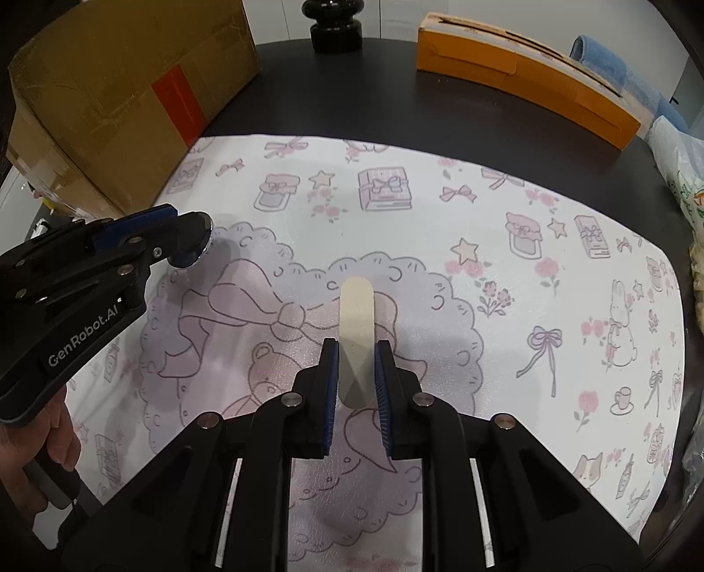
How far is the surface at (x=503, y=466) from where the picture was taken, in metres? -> I'd say 0.051 metres.
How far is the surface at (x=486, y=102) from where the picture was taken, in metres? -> I'd say 0.209 metres.
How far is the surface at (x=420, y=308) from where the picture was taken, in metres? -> I'd say 0.143 metres.
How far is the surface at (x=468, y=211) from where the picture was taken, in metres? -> I'd say 0.161 metres.
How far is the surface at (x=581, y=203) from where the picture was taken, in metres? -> I'd say 0.150 metres.
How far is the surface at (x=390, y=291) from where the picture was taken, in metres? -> I'd say 0.149 metres.
